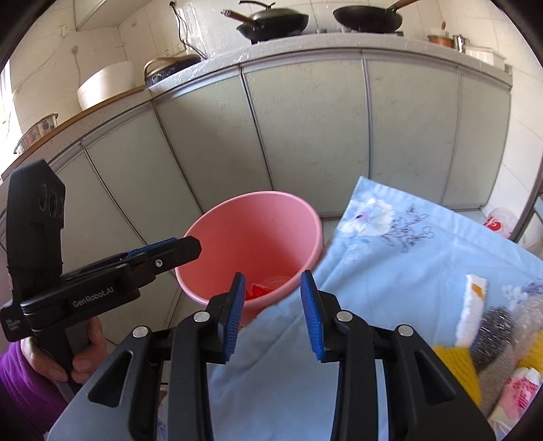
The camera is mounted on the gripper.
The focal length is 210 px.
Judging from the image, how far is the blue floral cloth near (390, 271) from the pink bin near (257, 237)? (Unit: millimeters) approximately 275 millimeters
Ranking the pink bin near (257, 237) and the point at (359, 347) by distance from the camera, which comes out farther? the pink bin near (257, 237)
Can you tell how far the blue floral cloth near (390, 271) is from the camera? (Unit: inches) approximately 8.4 inches
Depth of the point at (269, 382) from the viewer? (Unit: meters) approximately 0.156 meters
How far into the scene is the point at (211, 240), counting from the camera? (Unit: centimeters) approximately 37.4 centimeters
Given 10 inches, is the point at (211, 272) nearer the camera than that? no
